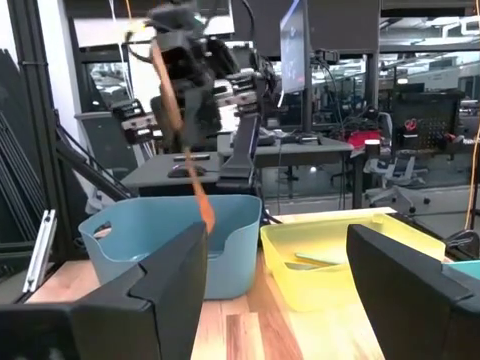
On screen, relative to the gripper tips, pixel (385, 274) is lower.
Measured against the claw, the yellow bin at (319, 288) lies right.
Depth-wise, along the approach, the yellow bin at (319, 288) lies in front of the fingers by 270 millimetres.
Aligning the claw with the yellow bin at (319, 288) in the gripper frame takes 77 millimetres right and 242 millimetres down.
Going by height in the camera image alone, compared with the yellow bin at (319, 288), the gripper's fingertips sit higher.
